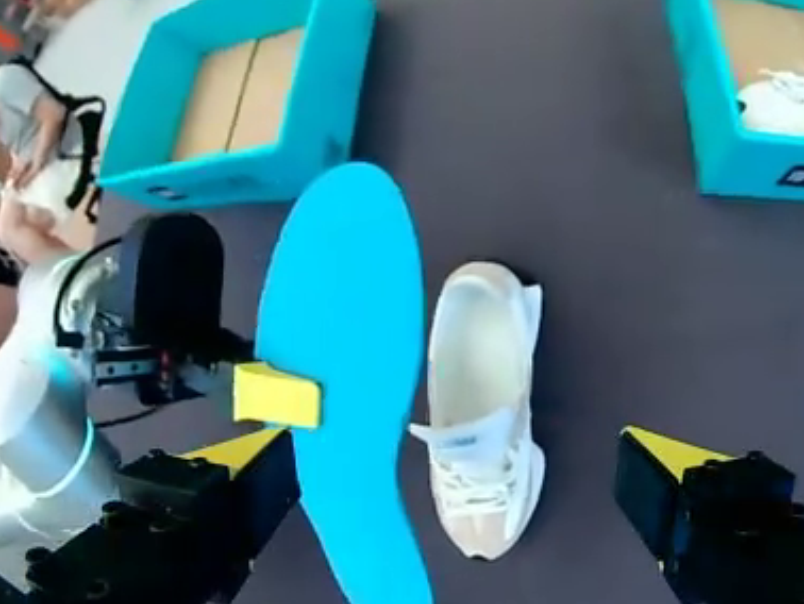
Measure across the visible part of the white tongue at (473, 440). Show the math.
Physical size ≈ 5.9 cm
Edges: (429, 448), (509, 434)
Size in pixels = sqrt((509 - 429)^2 + (448 - 434)^2) = 81 px
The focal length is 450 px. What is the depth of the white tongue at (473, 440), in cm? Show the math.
Distance from the camera = focal length * physical size / size in pixels = 450 * 5.9 / 81 = 32.8 cm
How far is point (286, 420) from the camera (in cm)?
18.1
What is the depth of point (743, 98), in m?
0.371
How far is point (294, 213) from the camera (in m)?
0.207
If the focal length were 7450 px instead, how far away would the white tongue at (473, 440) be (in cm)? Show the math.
Distance from the camera = focal length * physical size / size in pixels = 7450 * 5.9 / 81 = 542.7 cm
